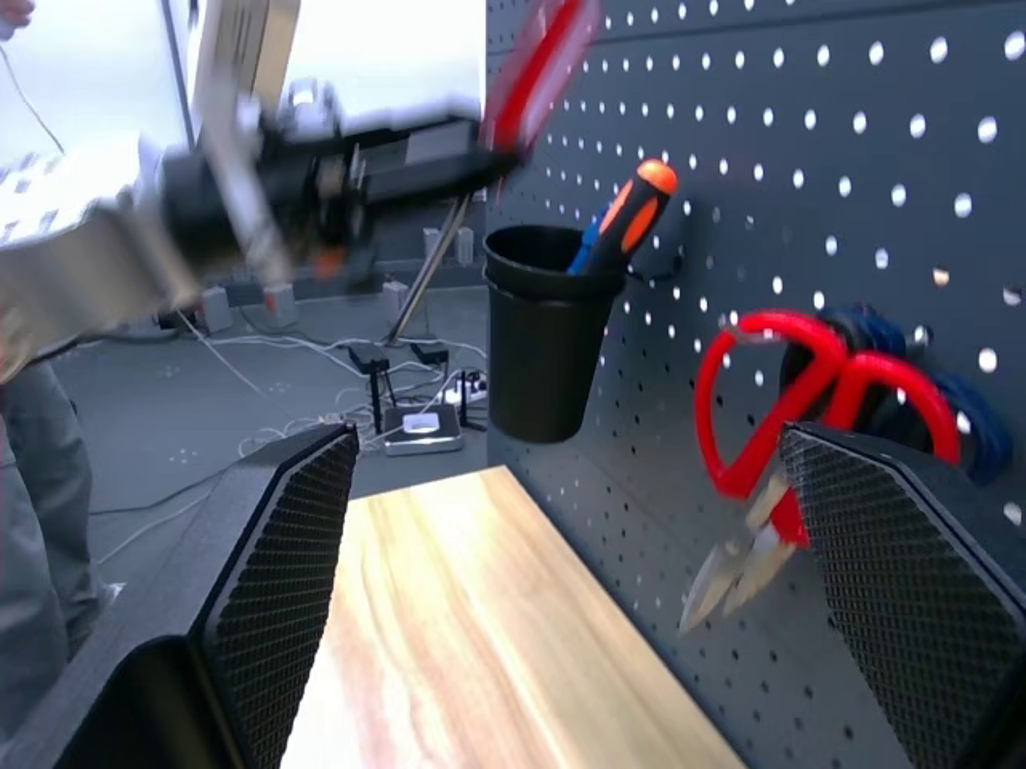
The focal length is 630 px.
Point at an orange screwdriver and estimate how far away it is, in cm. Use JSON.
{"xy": [635, 199], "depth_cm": 31.9}
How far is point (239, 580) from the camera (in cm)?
6.3
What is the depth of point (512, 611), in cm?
48.6
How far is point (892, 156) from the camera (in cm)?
22.0
